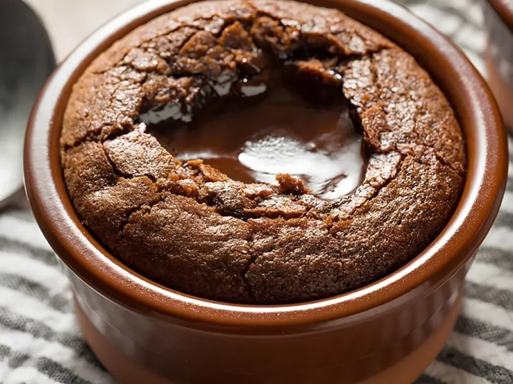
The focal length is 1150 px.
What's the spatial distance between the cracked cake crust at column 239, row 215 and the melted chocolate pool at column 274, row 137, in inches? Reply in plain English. Approximately 1.0 in.
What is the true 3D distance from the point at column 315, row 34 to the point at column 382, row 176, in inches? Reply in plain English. Looks like 1.4 in.
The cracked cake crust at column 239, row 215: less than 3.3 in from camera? No
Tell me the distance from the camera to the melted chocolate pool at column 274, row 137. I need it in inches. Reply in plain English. The depth is 8.9 in.
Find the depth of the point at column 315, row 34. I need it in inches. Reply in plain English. Its depth is about 9.0 in.
